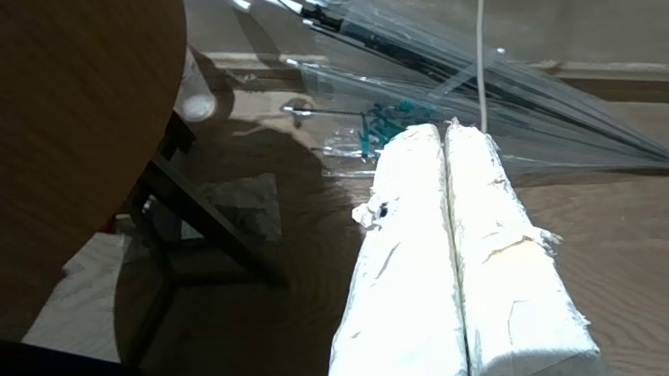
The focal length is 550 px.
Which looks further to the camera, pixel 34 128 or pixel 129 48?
pixel 129 48

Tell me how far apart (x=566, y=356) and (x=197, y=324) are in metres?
0.752

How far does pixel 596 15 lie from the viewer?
2.145ft

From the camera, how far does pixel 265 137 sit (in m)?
0.857

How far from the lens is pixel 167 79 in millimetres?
359

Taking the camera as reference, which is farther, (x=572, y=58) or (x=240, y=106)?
(x=240, y=106)

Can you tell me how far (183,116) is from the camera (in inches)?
34.99

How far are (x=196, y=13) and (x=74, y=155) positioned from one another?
52.1 centimetres

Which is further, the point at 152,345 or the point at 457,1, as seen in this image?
the point at 152,345

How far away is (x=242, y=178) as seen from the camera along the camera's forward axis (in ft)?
2.751

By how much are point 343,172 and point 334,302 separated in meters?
0.191

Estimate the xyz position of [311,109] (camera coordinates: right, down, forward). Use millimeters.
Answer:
(-36, -122, 861)

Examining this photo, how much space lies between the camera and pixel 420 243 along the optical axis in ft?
0.273

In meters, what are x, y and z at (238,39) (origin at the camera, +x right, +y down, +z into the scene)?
(-0.139, -0.216, 0.807)

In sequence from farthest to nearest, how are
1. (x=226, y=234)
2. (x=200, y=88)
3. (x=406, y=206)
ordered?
(x=200, y=88)
(x=226, y=234)
(x=406, y=206)

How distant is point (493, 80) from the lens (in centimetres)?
66.9

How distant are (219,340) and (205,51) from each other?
42.7 cm

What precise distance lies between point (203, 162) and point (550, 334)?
2.702 feet

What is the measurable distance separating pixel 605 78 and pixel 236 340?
0.643m

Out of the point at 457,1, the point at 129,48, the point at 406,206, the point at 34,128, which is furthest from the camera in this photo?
the point at 457,1

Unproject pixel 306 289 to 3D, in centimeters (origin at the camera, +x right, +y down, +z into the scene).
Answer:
(-3.7, 14.0, 76.2)

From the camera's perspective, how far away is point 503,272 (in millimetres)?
78

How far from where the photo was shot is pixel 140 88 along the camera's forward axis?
13.06 inches
